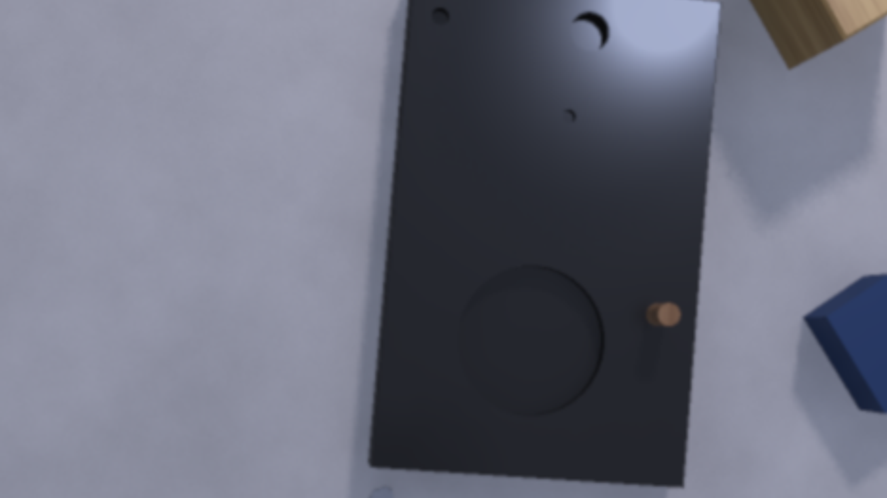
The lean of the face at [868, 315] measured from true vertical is 90 deg.
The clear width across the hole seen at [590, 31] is 13 mm.
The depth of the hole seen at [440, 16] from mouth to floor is 5 mm.
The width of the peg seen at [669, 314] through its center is 7 mm.
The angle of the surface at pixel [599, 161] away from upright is 90 deg.
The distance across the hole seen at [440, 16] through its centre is 6 mm.
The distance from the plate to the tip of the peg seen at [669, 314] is 13 mm.
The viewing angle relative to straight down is 8 deg.
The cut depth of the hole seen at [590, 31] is 11 mm.
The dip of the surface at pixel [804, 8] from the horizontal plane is 90 deg.
